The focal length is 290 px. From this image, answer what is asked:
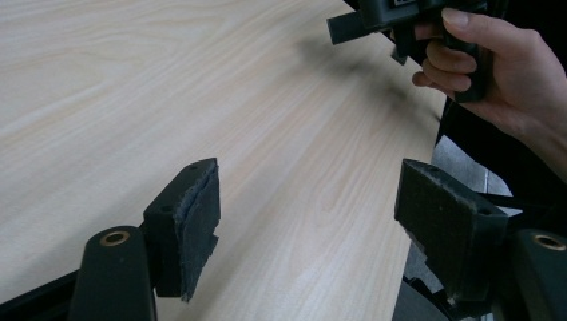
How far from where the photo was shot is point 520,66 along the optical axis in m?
0.22

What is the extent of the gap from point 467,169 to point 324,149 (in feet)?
4.79

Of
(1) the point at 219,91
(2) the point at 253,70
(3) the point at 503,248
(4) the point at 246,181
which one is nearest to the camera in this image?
(3) the point at 503,248

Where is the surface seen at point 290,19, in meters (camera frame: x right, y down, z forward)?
(0.009, -0.150, 0.308)

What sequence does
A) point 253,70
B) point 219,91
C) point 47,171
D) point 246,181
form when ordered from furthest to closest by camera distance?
point 253,70 → point 219,91 → point 246,181 → point 47,171

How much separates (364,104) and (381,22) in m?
0.10

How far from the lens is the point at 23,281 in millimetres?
113

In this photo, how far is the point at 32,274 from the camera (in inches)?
4.54

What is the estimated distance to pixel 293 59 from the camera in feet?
0.89

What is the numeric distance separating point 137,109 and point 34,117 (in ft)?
0.16

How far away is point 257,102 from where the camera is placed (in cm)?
22.1

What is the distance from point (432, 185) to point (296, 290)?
0.11 meters

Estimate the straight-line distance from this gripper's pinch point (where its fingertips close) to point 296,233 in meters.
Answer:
0.07

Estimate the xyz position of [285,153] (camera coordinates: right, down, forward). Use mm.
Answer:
(2, -5, 207)

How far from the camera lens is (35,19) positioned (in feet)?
0.57

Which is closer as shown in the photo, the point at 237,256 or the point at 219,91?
the point at 237,256

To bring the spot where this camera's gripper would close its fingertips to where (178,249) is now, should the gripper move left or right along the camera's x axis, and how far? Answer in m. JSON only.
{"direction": "left", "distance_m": 0.034}

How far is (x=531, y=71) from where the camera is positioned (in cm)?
22.4

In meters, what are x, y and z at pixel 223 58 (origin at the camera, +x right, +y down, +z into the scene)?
(-0.046, -0.081, 0.230)

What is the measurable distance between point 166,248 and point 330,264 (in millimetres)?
132

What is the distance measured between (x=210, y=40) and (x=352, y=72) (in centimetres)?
15.1

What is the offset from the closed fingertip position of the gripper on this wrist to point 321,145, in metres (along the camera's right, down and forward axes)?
(0.020, -0.018, 0.115)

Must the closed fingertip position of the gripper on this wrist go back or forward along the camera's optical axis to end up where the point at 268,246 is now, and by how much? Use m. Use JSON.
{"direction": "forward", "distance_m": 0.052}

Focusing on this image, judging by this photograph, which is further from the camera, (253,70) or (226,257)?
(253,70)

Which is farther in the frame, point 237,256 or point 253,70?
point 253,70

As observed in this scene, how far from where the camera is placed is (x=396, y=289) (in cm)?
18.9

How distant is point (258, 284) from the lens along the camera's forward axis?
0.15 m
